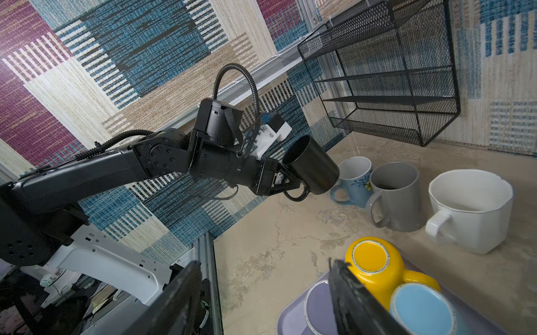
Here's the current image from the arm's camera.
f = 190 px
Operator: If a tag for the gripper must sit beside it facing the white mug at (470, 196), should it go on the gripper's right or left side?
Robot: right
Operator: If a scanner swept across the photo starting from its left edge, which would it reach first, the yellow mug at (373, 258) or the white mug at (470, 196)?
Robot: the yellow mug
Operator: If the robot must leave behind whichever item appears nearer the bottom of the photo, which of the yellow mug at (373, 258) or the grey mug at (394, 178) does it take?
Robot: the grey mug
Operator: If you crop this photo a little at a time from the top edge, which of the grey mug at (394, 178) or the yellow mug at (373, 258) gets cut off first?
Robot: the grey mug
